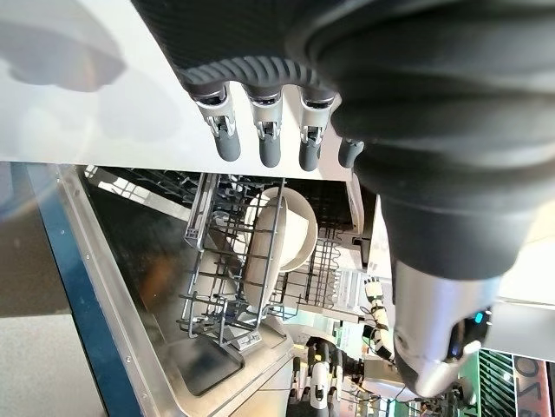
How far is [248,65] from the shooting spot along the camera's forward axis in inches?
3.00

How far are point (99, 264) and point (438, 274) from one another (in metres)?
0.434

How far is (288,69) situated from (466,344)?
9.4 centimetres

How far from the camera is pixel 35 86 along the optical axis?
8.82 inches

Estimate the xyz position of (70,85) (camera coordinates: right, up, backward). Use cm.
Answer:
(-17.0, 11.1, -21.7)

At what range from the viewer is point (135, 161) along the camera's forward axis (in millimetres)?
353

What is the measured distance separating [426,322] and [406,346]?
0.060 ft

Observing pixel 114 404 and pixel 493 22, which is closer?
pixel 493 22

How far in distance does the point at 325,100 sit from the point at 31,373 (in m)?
0.909

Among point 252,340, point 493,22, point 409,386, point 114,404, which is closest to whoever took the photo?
point 493,22

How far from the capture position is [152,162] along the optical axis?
0.347m

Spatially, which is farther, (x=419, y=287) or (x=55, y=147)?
(x=55, y=147)

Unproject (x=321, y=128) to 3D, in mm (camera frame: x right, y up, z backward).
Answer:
(22, 55, -155)

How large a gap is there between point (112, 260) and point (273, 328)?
509mm

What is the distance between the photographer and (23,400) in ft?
2.057

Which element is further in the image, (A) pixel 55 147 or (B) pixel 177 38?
(A) pixel 55 147

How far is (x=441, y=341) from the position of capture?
81 millimetres

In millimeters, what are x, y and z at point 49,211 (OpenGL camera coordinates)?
(-362, 20, -422)

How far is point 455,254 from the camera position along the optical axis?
61 mm

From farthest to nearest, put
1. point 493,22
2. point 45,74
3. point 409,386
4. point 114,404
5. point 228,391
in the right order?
point 228,391, point 114,404, point 45,74, point 409,386, point 493,22

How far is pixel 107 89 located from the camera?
0.715ft

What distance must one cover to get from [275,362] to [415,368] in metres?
0.578

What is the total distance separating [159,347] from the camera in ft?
1.147
